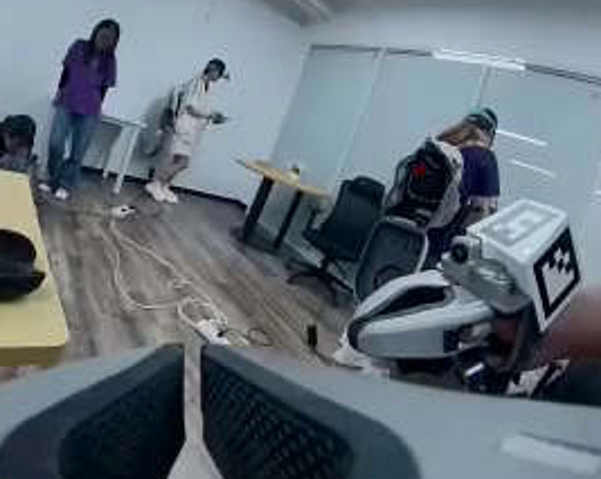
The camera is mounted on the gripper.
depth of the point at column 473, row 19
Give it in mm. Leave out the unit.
2896

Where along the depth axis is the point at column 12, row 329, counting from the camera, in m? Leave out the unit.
0.32

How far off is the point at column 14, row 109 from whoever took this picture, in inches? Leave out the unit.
93

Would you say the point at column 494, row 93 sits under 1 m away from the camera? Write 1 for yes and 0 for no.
0

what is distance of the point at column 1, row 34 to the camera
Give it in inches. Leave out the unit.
78

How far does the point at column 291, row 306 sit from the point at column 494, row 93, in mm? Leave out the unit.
2513

